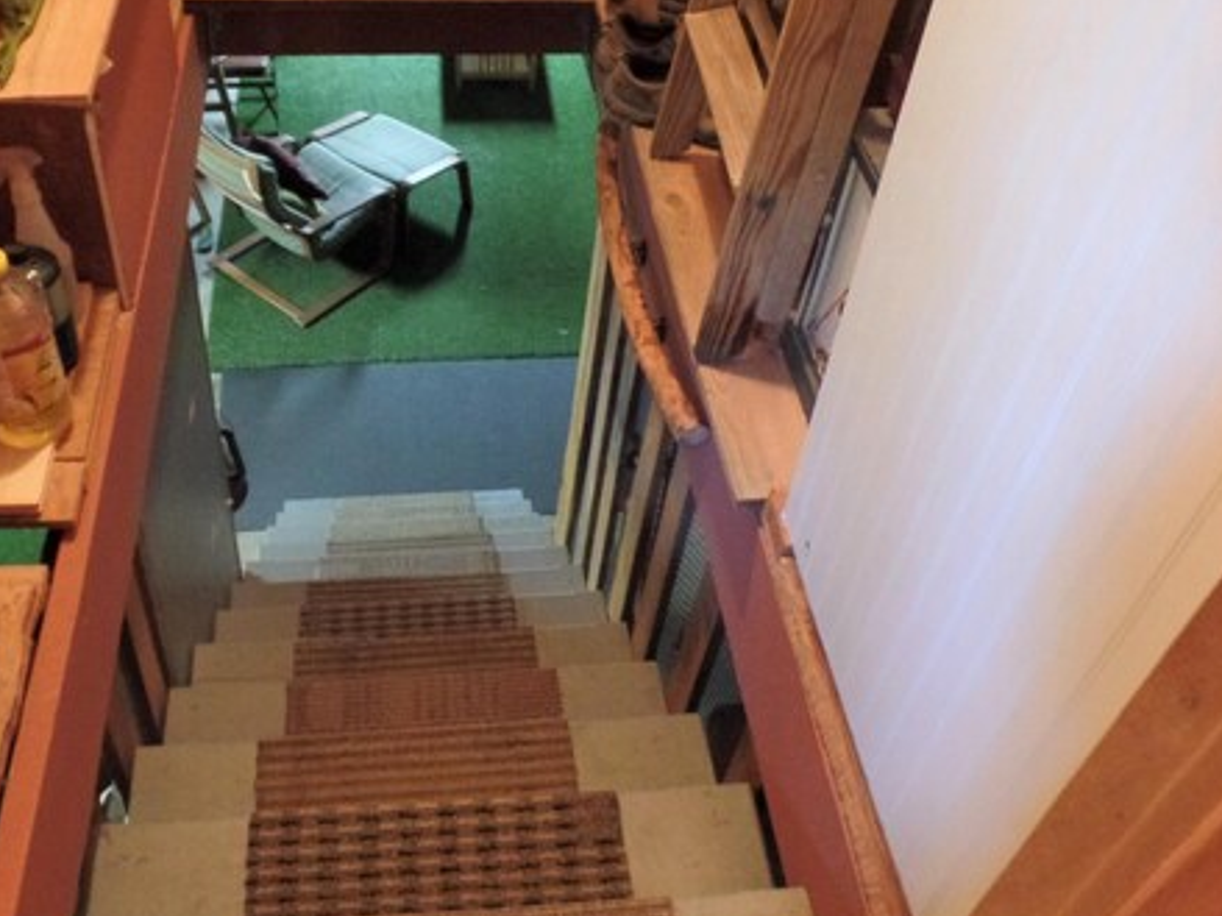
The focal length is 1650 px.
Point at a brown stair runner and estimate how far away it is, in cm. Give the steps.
Position in the image: (435, 856)
Edges: (246, 870), (624, 845)
Apparent size = sqrt((624 - 246)**2 + (870 - 845)**2) = 379 px
True size ~ 48.5 cm
Distance = focal length * true size / apparent size = 1650 * 48.5 / 379 = 211.1 cm
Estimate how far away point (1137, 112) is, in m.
1.20
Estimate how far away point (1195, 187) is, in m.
1.15
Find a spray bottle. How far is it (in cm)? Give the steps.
Position in the image: (34, 221)
Edges: (4, 148), (73, 318)
Apparent size = sqrt((73 - 4)**2 + (318 - 148)**2) = 183 px
True size ~ 22.3 cm
Distance = focal length * true size / apparent size = 1650 * 22.3 / 183 = 201.1 cm
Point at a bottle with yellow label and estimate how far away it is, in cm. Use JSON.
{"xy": [12, 352], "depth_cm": 187.1}
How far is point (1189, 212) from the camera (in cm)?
115.6
